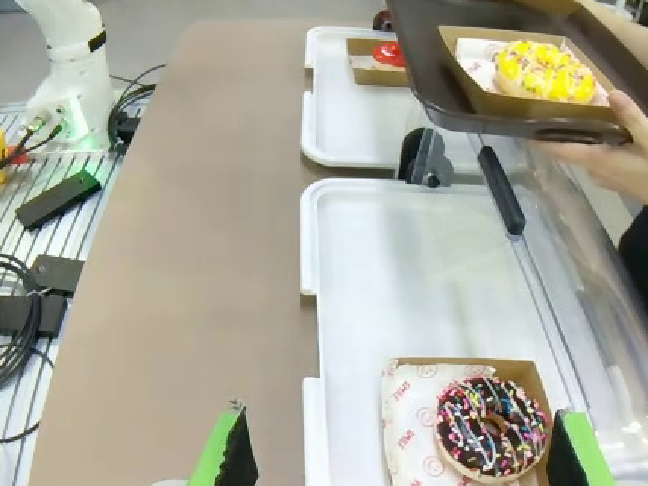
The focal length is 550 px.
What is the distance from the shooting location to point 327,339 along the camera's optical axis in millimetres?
508

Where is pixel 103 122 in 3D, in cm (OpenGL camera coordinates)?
(-42.8, 23.4, -99.1)

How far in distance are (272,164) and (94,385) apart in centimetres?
36.7

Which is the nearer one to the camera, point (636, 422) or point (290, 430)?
point (636, 422)

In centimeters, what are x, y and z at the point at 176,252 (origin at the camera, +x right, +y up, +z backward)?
(-16.2, -1.0, -59.0)

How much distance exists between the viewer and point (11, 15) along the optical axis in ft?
11.73

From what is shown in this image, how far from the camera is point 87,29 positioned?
2.879ft

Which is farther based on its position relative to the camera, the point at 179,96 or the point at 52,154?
the point at 52,154

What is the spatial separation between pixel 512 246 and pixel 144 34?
3167 millimetres

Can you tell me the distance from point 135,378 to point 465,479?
0.30 m

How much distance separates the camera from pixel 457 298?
550mm

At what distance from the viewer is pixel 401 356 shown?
1.630 feet

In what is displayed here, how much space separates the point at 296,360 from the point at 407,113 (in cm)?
46.6

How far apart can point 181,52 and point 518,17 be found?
2.032ft

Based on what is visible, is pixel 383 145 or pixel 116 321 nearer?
pixel 116 321

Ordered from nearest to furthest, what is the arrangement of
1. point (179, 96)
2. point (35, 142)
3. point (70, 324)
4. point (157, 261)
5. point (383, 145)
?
point (70, 324) < point (157, 261) < point (383, 145) < point (179, 96) < point (35, 142)

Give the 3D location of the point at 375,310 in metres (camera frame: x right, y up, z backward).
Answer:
(0.051, -0.066, -0.536)

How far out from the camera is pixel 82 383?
466 millimetres

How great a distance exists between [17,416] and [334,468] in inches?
16.78

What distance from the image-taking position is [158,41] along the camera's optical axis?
3.07 m

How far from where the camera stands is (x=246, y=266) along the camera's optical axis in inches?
22.81

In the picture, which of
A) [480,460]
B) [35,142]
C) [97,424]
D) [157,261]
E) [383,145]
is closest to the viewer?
[480,460]

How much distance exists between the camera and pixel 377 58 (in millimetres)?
913
